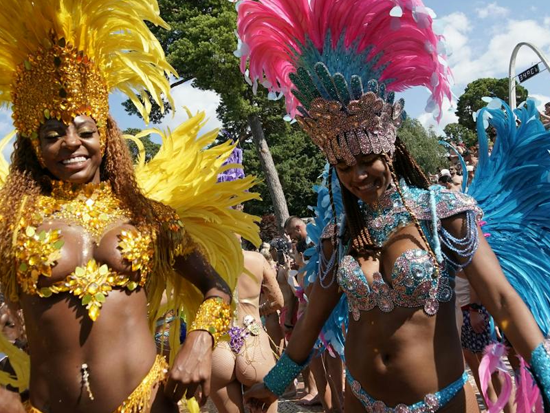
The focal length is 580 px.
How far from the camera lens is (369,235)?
2529mm

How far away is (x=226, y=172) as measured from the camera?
316 cm

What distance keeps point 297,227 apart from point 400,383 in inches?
198

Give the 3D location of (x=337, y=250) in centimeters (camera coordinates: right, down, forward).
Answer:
(28, 20, 265)

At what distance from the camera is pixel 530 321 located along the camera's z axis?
6.95 ft

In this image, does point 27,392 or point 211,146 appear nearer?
point 27,392

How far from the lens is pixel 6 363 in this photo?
603 centimetres

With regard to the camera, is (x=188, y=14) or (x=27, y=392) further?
(x=188, y=14)

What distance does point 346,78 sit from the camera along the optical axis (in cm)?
250

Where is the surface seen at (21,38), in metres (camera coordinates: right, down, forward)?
(-1.14, -0.75, 2.56)

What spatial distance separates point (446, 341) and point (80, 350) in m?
1.44

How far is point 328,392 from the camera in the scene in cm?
683

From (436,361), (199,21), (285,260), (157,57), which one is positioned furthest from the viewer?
(199,21)

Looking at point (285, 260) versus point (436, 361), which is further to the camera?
point (285, 260)

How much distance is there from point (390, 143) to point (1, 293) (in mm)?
1795

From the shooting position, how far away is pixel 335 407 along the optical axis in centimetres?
701

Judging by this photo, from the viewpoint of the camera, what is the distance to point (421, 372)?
228cm

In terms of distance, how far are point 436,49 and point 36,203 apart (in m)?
1.84

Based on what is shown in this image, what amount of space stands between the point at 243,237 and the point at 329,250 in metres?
0.52

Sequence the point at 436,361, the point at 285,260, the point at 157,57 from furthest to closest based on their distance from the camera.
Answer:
the point at 285,260
the point at 157,57
the point at 436,361

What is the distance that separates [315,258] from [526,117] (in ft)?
4.07

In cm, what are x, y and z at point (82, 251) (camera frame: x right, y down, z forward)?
(-78, 18, 238)

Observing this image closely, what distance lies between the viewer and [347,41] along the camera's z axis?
2.54m
